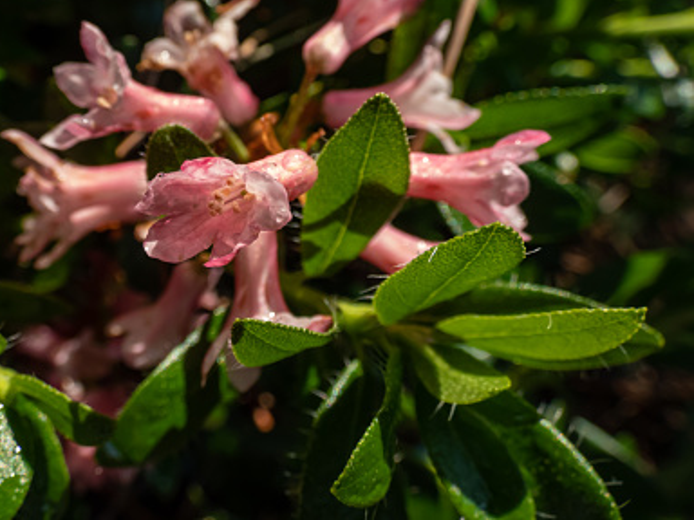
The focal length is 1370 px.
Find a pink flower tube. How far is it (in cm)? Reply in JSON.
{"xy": [120, 98], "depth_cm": 11.4}
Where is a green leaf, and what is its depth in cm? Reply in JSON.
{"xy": [548, 333], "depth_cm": 10.5}
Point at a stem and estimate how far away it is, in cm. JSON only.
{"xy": [297, 107], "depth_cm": 11.8}
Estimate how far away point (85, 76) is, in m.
0.117
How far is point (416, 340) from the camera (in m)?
0.112
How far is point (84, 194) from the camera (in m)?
0.120
